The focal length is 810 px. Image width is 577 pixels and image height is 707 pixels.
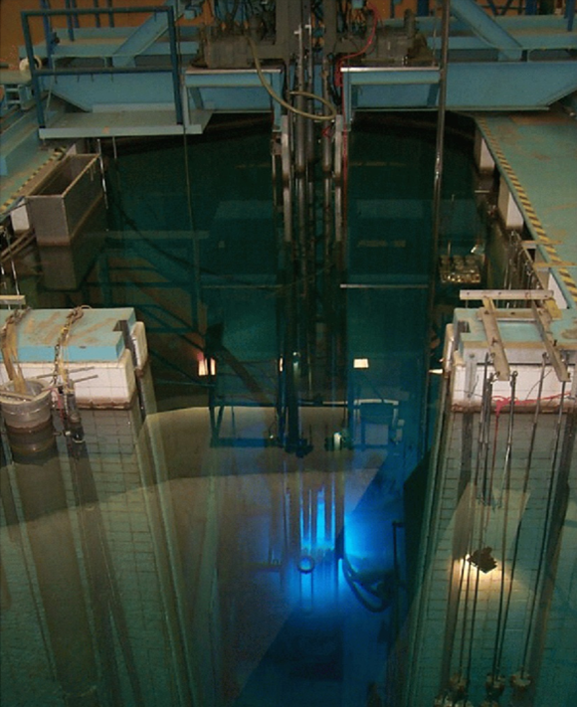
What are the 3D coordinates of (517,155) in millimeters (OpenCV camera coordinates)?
(2104, -1817, 7441)

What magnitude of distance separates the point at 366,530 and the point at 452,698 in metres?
0.97

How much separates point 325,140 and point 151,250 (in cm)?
209

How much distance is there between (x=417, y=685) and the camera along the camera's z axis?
304 cm

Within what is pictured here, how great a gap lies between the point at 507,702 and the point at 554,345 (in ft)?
6.37

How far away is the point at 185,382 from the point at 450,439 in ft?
5.60

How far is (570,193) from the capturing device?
648cm

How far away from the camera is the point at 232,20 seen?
7410 mm

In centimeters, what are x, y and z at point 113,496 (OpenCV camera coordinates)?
(-86, 71, 401)

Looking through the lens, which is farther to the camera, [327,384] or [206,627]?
[327,384]

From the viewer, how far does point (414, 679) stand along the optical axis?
3.06 meters

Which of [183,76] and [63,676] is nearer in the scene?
[63,676]

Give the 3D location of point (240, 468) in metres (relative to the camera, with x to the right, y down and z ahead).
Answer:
(-0.25, 0.61, 4.27)

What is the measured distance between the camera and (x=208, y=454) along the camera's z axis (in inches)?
173

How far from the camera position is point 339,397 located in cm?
495

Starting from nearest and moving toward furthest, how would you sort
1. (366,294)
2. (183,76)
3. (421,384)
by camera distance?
1. (421,384)
2. (366,294)
3. (183,76)

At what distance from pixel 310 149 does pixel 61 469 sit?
467 centimetres

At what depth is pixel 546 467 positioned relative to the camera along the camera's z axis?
411 centimetres

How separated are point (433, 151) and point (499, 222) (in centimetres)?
220

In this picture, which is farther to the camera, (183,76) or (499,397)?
(183,76)

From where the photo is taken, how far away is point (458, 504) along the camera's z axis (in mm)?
3916

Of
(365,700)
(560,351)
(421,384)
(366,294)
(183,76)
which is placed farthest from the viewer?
(183,76)

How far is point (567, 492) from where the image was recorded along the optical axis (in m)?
3.95
